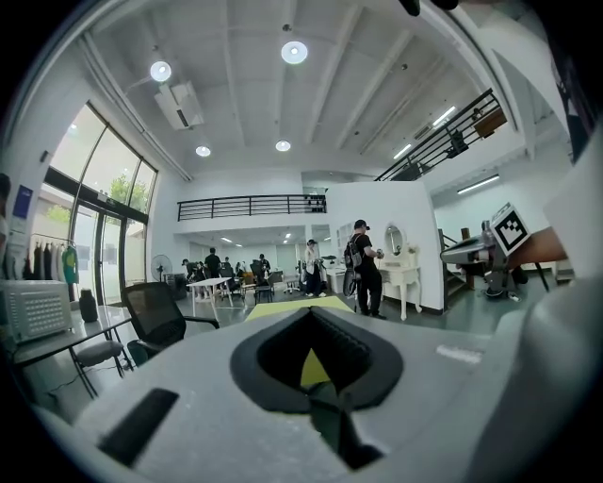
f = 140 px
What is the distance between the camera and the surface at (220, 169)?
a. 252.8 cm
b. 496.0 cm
b
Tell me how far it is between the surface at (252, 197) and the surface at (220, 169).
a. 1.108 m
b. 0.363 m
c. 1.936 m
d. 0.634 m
c
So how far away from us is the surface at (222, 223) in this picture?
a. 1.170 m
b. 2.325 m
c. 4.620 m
c
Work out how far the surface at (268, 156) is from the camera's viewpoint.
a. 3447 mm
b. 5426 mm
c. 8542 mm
b
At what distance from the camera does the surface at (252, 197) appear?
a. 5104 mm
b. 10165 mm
a
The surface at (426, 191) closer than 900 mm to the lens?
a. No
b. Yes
a
